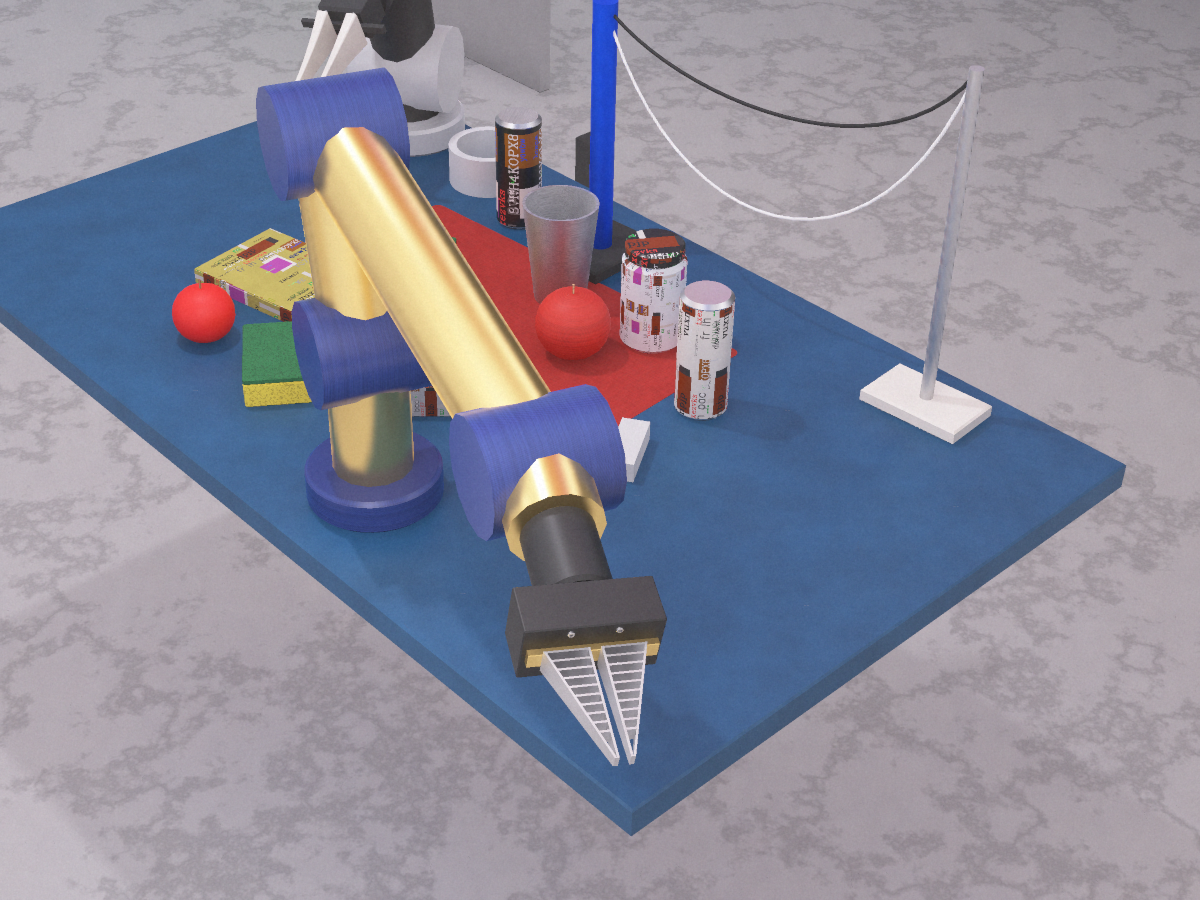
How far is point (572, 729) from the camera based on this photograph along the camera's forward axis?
139.3cm

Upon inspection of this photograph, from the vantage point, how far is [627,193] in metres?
3.673

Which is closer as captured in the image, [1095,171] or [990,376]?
[990,376]

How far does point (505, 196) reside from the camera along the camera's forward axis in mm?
2026

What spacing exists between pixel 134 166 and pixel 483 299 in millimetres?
963

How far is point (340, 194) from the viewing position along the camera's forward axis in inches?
55.73

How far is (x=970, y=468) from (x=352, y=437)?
58.9cm

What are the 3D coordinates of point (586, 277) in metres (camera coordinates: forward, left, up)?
(1.901, 0.015, 0.186)

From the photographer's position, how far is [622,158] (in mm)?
3804

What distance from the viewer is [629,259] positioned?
1787 mm

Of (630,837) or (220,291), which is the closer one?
(220,291)

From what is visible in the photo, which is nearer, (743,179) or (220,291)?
(220,291)

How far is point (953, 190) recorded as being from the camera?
63.72 inches

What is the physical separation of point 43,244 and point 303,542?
64.5cm

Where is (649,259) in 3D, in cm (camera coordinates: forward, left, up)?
(177.1, -5.0, 19.2)

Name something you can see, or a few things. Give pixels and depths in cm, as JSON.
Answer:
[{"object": "jar", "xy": [652, 289], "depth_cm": 178.8}, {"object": "can", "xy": [516, 162], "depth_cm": 199.6}]

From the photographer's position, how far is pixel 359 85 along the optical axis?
1451mm

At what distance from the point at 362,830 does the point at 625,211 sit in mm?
853
